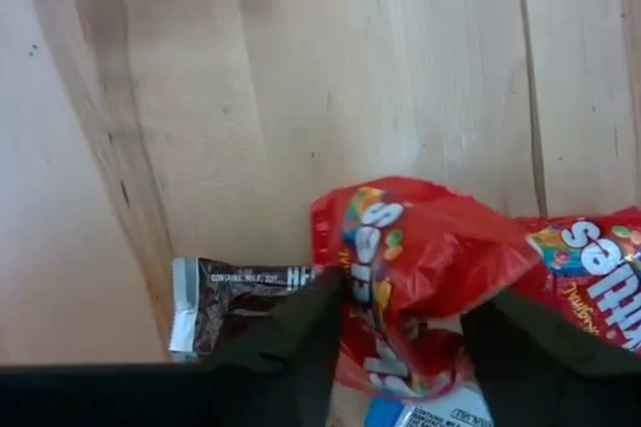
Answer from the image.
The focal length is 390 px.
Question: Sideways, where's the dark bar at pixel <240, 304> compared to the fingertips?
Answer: Left 47 mm

